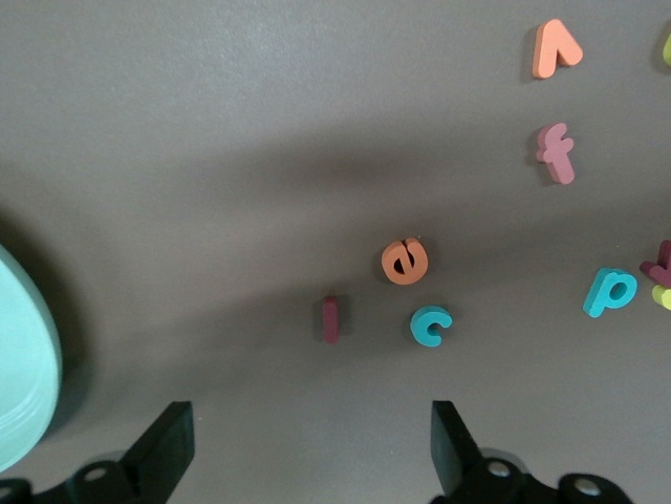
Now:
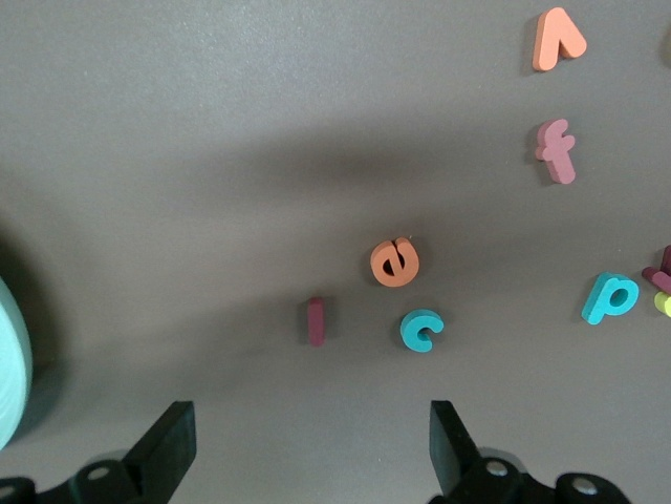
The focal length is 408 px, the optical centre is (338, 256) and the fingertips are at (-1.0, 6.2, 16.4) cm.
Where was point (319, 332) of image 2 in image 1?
[333, 330]
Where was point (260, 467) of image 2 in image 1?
[277, 462]
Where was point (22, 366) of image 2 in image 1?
[52, 365]
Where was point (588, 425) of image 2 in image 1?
[591, 418]
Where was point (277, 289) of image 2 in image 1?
[293, 288]
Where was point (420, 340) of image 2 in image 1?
[430, 335]
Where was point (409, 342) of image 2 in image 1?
[419, 338]
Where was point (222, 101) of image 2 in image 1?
[241, 112]
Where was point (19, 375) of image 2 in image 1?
[49, 374]
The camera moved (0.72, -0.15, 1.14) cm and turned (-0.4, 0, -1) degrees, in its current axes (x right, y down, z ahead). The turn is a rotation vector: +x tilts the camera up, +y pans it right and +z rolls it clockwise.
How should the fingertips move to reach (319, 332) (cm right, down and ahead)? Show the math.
In image 1: (333, 330)
Lens distortion: small
Without the rotation = (333, 330) rotated by (0.4, 0, 1) degrees = (332, 327)
Parallax in x = 332 - 319 = 13 px
Pixels from centre = 332 - 338 = -6 px
Depth = (focal length * move right - pixels from centre * move ahead) / parallax = (408 * 0.72 - (-6) * 1.14) / 13 = (293.76 - (-6.84)) / 13 = 300.6 / 13 = 23.1 cm
Right of the camera = (x - centre x) * depth / focal length = (319 - 338) * 23.1 / 408 = -1.1 cm
Down from the camera = (y - centre y) * depth / focal length = (332 - 256) * 23.1 / 408 = 4.3 cm
From the fingertips = (right, down, depth) - fingertips = (-1.1, 4.3, 23.1) - (-1.0, 6.2, 16.4) = (-0.1, -1.9, 6.7) cm
Between the fingers? no
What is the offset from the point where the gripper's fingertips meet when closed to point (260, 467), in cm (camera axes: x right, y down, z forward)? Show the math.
In image 1: (277, 462)
Lens distortion: small
Without the rotation = (277, 462) rotated by (0.4, 0, 1) degrees = (274, 457)
Parallax in x = 274 - 260 = 14 px
Pixels from centre = 274 - 338 = -64 px
Depth = (focal length * move right - pixels from centre * move ahead) / parallax = (408 * 0.72 - (-64) * 1.14) / 14 = (293.76 - (-72.96)) / 14 = 366.72 / 14 = 26.2 cm
Right of the camera: about -5.1 cm
Down from the camera: about 13.7 cm
From the fingertips = (right, down, depth) - fingertips = (-5.1, 13.7, 26.2) - (-1.0, 6.2, 16.4) = (-4.1, 7.5, 9.8) cm
Between the fingers? no
